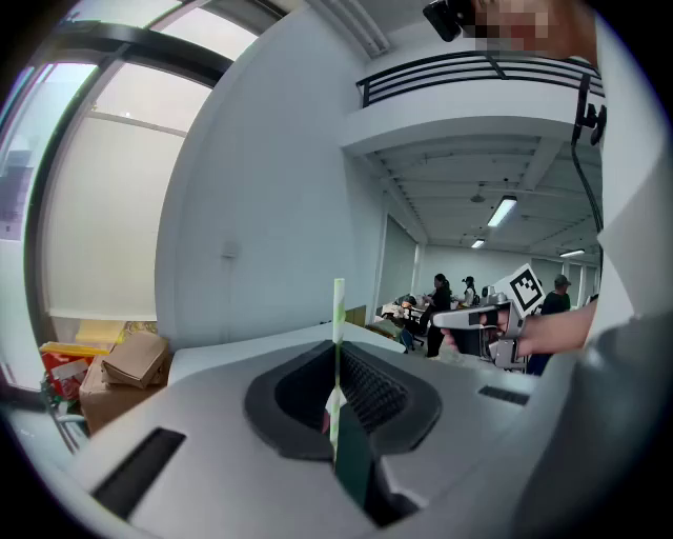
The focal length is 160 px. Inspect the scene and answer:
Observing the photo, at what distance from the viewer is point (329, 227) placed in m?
1.317

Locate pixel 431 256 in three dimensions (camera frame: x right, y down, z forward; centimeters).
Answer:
(311.3, -37.8, 471.1)

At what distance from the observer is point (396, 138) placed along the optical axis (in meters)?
1.085

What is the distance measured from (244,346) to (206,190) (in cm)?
78.9

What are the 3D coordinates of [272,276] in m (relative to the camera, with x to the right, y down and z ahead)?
(-0.395, 0.053, 0.950)

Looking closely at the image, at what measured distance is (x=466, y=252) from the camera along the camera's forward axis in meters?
4.194

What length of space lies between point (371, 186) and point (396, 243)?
1794mm

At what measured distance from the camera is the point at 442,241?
4499 mm

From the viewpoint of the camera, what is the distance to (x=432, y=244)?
15.440 feet

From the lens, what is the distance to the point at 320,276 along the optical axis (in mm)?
1290

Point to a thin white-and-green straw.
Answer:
(340,307)

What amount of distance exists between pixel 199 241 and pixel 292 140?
0.885 meters

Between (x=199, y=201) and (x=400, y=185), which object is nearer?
(x=199, y=201)

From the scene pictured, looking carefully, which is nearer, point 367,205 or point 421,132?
point 421,132

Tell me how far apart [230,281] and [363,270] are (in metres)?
1.422

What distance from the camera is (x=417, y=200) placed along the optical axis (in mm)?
2688

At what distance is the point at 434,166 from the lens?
5.284 feet

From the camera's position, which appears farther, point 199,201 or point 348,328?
point 348,328
